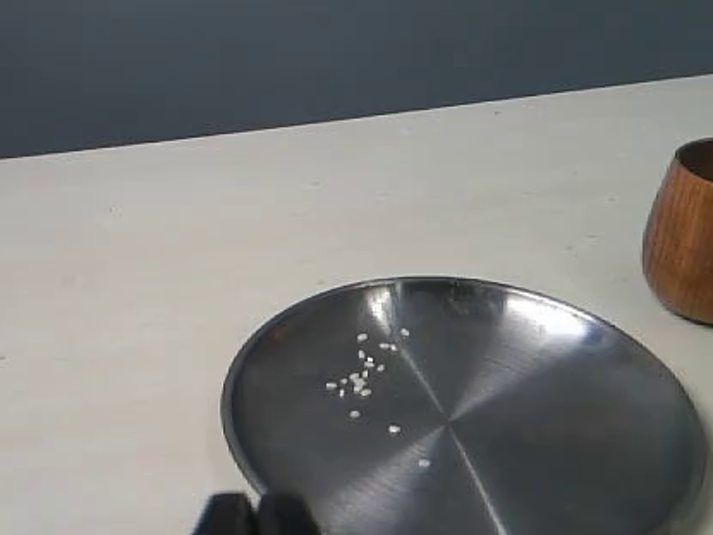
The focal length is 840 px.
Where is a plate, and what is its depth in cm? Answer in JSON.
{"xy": [475, 434], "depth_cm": 37.1}
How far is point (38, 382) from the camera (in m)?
0.419
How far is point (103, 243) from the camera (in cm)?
53.4
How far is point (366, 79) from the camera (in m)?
0.964
